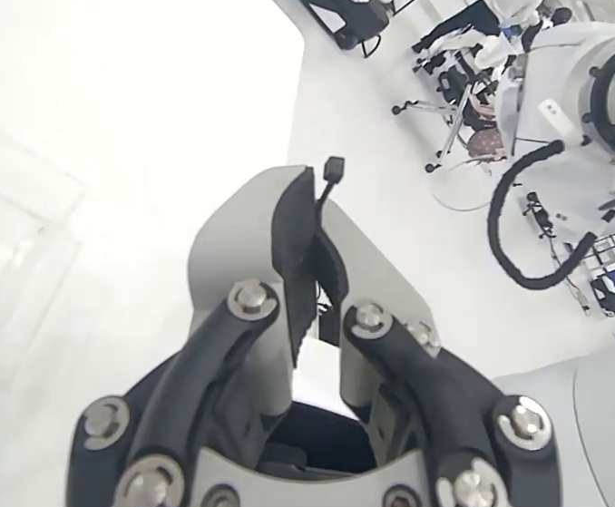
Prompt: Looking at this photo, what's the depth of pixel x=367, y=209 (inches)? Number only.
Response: 90.2

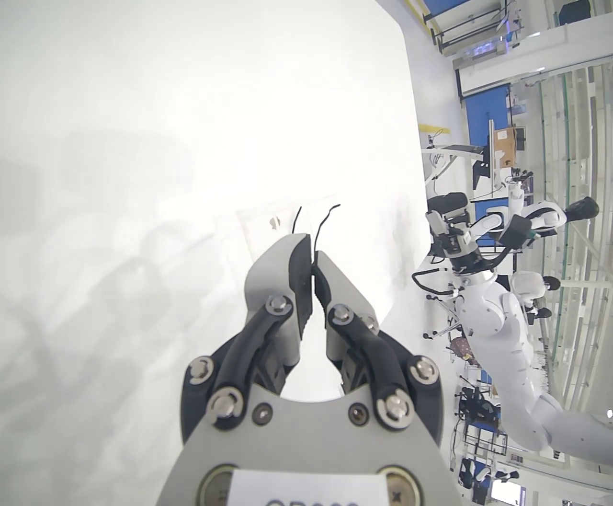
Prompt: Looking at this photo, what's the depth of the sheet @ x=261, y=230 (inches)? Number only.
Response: 8.6

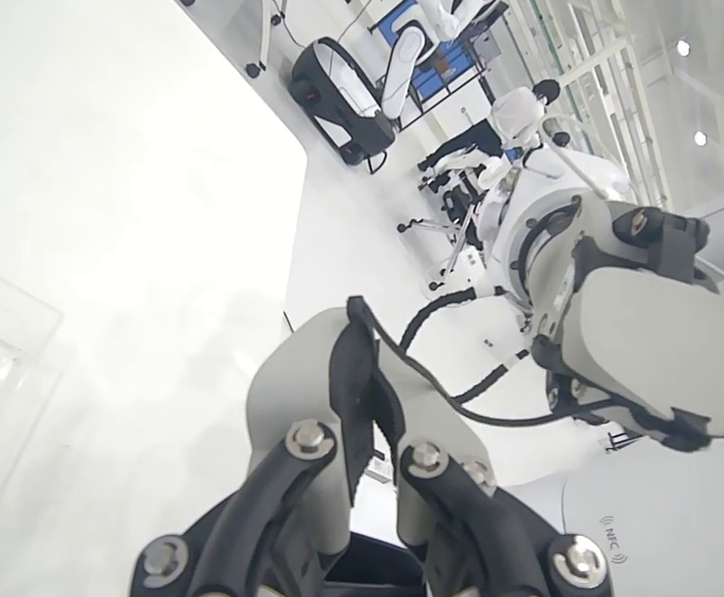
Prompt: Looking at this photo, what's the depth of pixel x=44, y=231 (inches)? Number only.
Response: 10.6

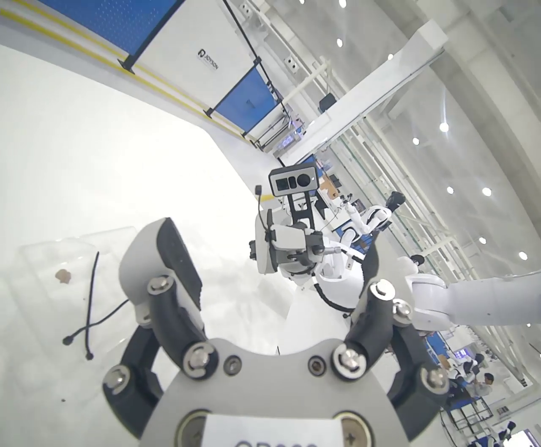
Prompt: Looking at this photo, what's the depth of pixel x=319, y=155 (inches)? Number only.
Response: 224.7

